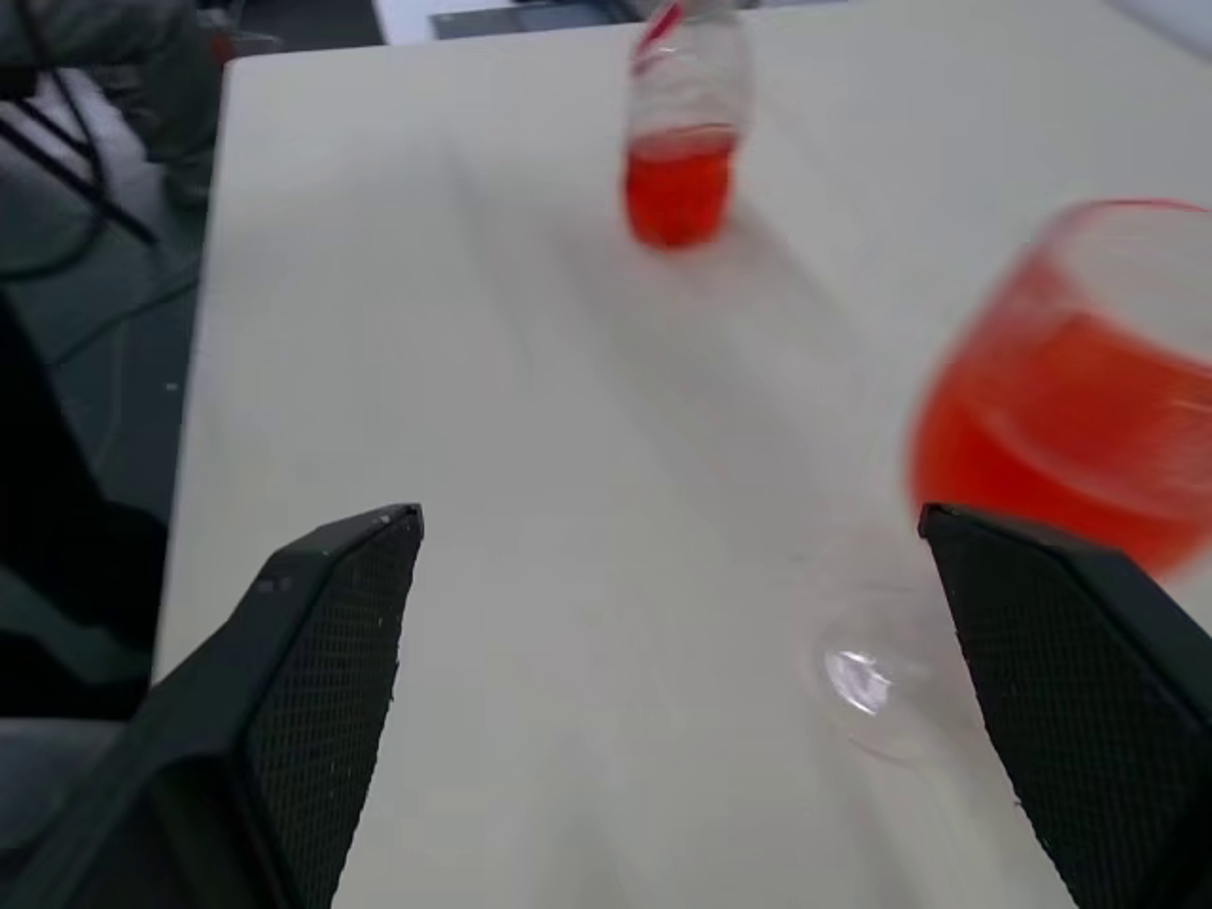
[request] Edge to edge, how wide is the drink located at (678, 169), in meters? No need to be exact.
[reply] 0.05 meters, roughly.
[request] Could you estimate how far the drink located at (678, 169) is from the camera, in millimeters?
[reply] Estimated at 371 millimeters.
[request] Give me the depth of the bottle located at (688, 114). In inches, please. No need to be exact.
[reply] Roughly 14 inches from the viewpoint.
